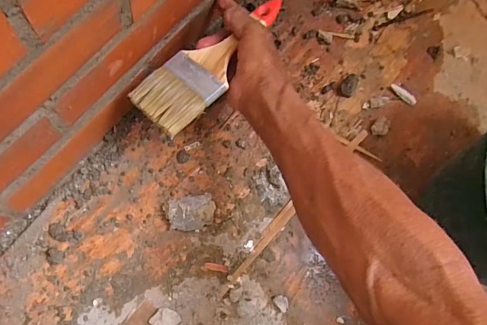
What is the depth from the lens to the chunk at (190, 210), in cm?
46.8
